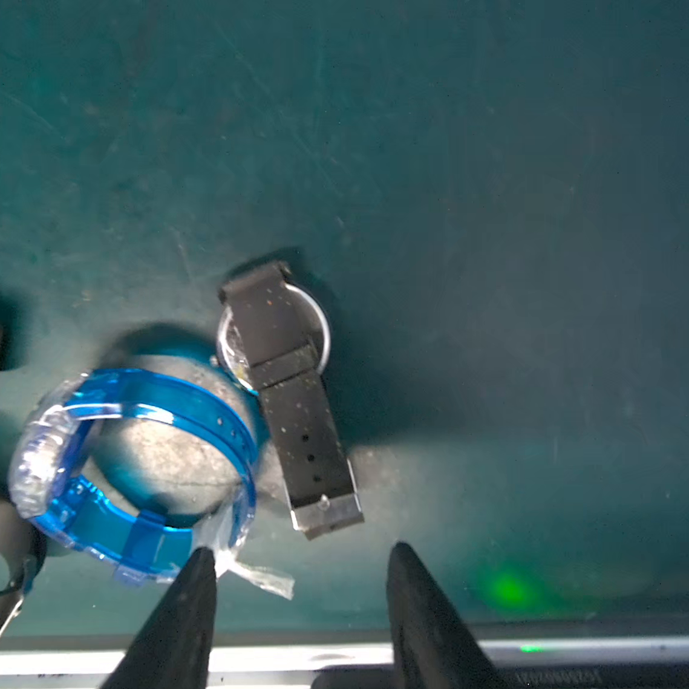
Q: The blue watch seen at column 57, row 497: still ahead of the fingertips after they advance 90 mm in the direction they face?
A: No
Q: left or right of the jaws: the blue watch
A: Hmm, left.
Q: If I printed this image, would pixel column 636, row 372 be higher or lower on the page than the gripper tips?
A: In the image, pixel column 636, row 372 appears higher than the gripper tips.
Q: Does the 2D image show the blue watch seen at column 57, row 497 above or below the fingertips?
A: In the 2D image, the blue watch seen at column 57, row 497 is above the fingertips.
